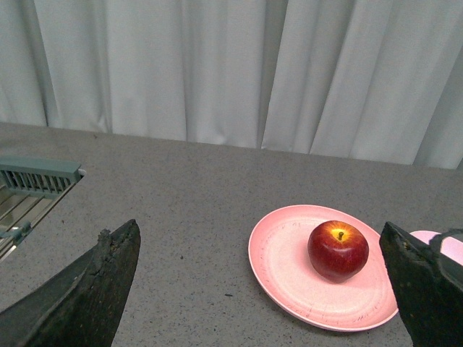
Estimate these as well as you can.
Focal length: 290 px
If the gripper sweeps from the far left of the camera view to the far right, does it pass the apple after or before passing its current position?
After
If the image were rotated by two quarter turns, would the plate located at (359, 303) sit on the right or left?
Left
With the camera held level facing south, which way from centre lies the plate located at (359, 303), east or west?
West
With a left-right mirroring error, which side of the gripper would the apple show up on in the camera image, right or left?
Left
